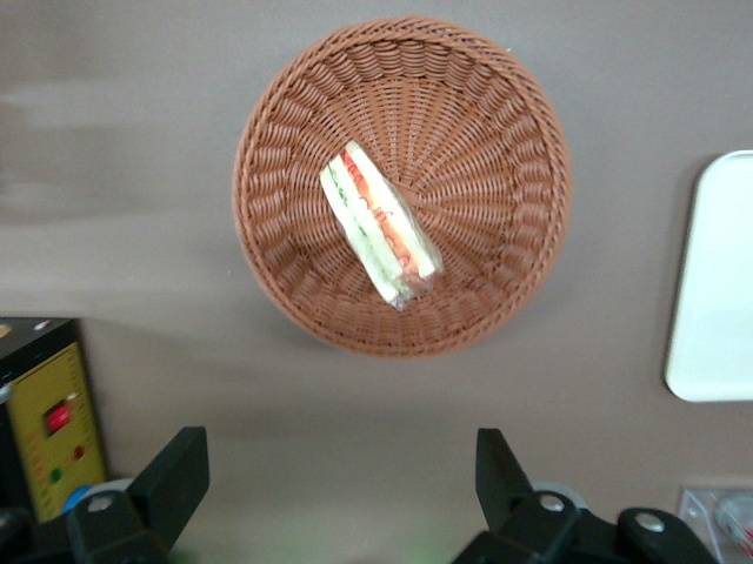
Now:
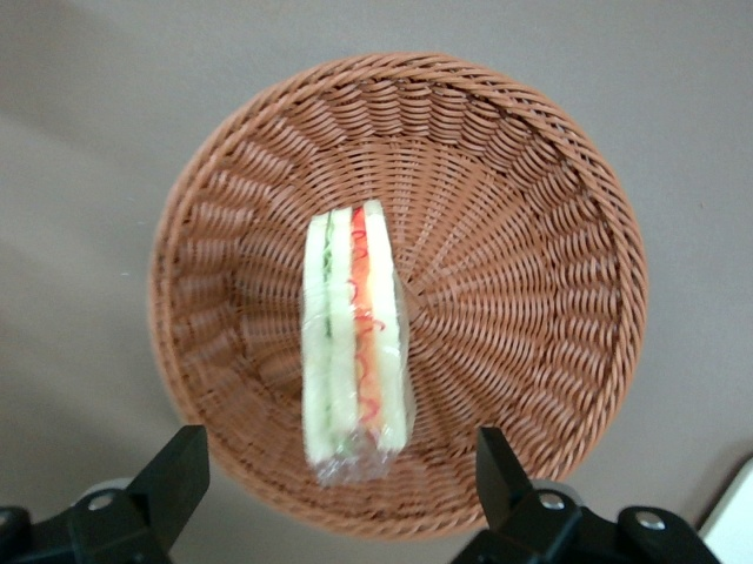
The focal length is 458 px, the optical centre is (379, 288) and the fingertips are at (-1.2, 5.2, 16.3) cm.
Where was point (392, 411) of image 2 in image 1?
[418, 253]
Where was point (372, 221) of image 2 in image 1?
[355, 155]
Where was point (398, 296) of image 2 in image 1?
[392, 191]
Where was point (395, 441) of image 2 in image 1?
[428, 268]
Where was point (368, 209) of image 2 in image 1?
[350, 149]
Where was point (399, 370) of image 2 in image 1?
[412, 230]
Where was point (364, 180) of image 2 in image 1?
[337, 132]
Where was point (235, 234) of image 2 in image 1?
[280, 210]
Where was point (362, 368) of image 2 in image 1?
[391, 240]
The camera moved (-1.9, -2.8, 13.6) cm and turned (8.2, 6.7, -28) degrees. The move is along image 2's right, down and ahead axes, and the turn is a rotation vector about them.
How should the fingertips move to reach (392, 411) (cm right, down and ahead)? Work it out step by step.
Match in image 1: (418, 253)
Lens distortion: small
Corrected for the turn = (418, 253) rotated by (-8.2, -6.7, 28) degrees = (362, 326)
Parallax in y = 326 - 411 = -85 px
Pixels from centre = 326 - 288 = 38 px
Depth = (focal length * move down - pixels from centre * move ahead) / parallax = (458 * (-2.8) - 38 * 13.6) / (-85) = (-1282.4 - 516.8) / (-85) = -1799.2 / (-85) = 21.2 cm
Right of the camera = (x - centre x) * depth / focal length = (392 - 379) * 21.2 / 458 = 0.6 cm
Down from the camera = (y - centre y) * depth / focal length = (411 - 288) * 21.2 / 458 = 5.7 cm
From the fingertips = (right, down, depth) - fingertips = (0.6, 5.7, 21.2) - (-1.2, 5.2, 16.3) = (1.8, 0.5, 4.9) cm
Is that point where the fingertips would close? no
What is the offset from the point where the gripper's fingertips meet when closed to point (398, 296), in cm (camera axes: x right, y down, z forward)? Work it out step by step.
Match in image 1: (392, 191)
Lens distortion: small
Corrected for the turn = (392, 191) rotated by (-8.2, -6.7, 28) degrees = (368, 260)
Parallax in y = 260 - 296 = -36 px
Pixels from centre = 260 - 288 = -28 px
Depth = (focal length * move down - pixels from centre * move ahead) / parallax = (458 * (-2.8) - (-28) * 13.6) / (-36) = (-1282.4 - (-380.8)) / (-36) = -901.6 / (-36) = 25.0 cm
Right of the camera = (x - centre x) * depth / focal length = (398 - 379) * 25.0 / 458 = 1.0 cm
Down from the camera = (y - centre y) * depth / focal length = (296 - 288) * 25.0 / 458 = 0.4 cm
From the fingertips = (right, down, depth) - fingertips = (1.0, 0.4, 25.0) - (-1.2, 5.2, 16.3) = (2.2, -4.8, 8.7) cm
Is that point where the fingertips would close? no
